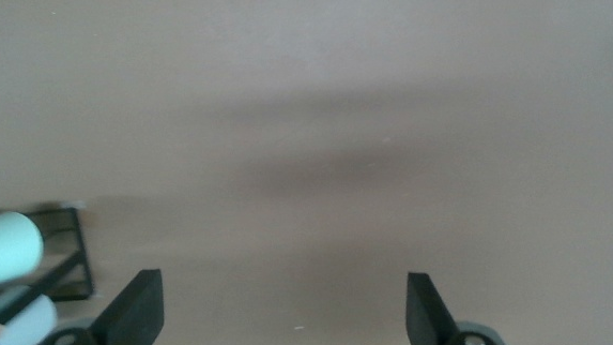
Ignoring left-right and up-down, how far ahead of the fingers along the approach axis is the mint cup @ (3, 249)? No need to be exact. About 27 centimetres, forward only.
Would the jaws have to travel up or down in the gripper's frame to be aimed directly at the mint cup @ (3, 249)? It's down.
